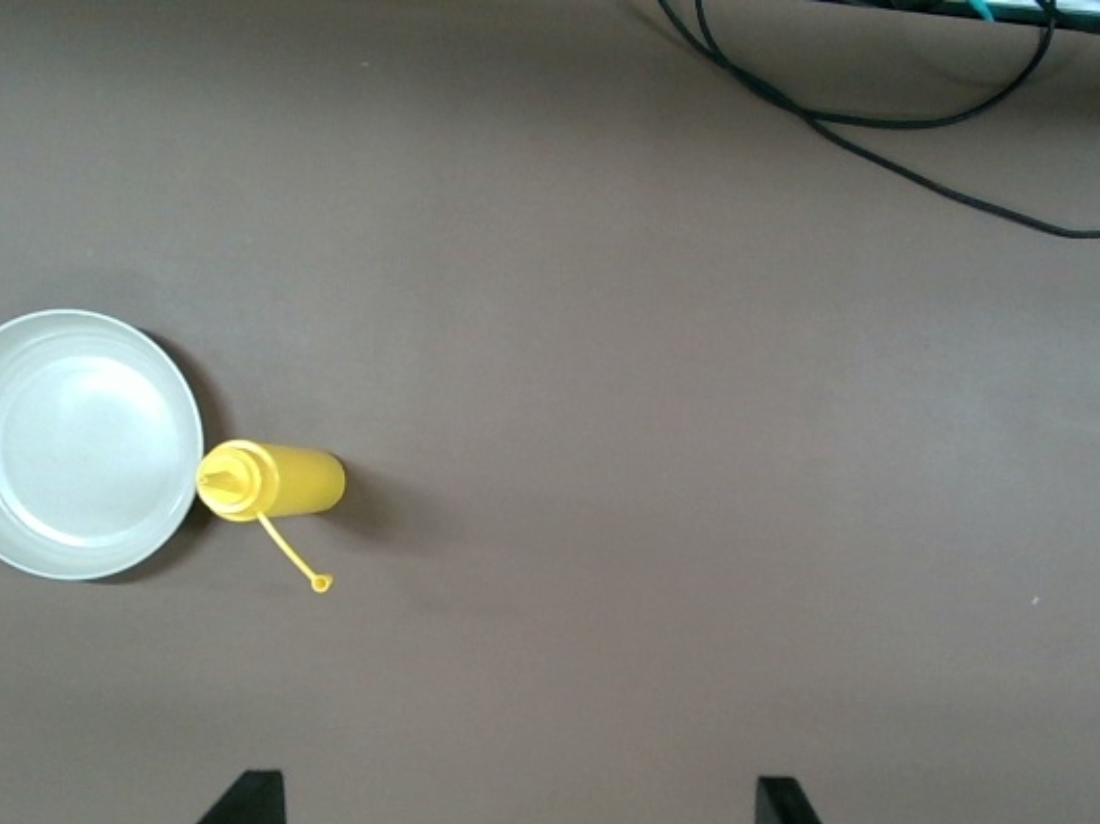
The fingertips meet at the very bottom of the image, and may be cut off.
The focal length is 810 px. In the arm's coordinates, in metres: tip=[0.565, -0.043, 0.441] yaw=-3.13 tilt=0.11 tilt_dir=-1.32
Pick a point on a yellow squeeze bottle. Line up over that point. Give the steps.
Yellow squeeze bottle: pixel (264, 482)
Spot straight below the gripper: (576, 576)
Offset right in the image ≈ -0.176 m
Offset up in the image ≈ 0.070 m
Image right, in the arm's axes = (cos(yaw), sin(yaw)) = (cos(-3.13), sin(-3.13)) = (-1.000, -0.012)
Image up, in the arm's axes = (-sin(yaw), cos(yaw)) = (0.012, -1.000)
Move = offset right * image right + offset up * image up = -0.176 * (-1.000, -0.012) + 0.070 * (0.012, -1.000) = (0.177, -0.068) m
New position = tip + move = (0.565, -0.043) + (0.177, -0.068) = (0.742, -0.111) m
Length of the move = sqrt(0.177^2 + (-0.068)^2) = 0.190 m
Lined up before moving (within 0.02 m)? 0.190 >= 0.02, so no
